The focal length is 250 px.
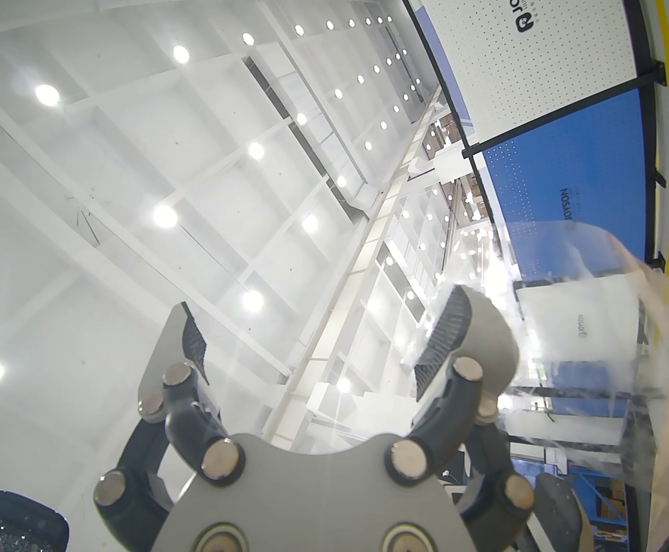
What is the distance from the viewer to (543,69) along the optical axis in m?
1.340

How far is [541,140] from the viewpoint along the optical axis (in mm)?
1572

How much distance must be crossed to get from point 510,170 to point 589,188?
532mm

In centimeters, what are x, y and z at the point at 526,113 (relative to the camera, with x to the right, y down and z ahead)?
(135.4, -112.0, 151.7)

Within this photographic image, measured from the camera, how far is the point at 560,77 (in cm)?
133.1

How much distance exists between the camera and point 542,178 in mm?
1705

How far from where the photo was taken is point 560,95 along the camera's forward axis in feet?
4.538

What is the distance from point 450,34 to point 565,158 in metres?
1.116

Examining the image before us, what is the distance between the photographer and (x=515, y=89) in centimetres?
146.9

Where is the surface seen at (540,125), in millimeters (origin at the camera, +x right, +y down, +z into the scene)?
(1454, -1043, 1522)

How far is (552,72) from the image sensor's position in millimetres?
1333

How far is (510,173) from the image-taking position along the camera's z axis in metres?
1.776

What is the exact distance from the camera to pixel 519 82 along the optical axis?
1.437 metres

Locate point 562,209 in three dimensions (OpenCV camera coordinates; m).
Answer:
(1.814, -0.554, 1.768)
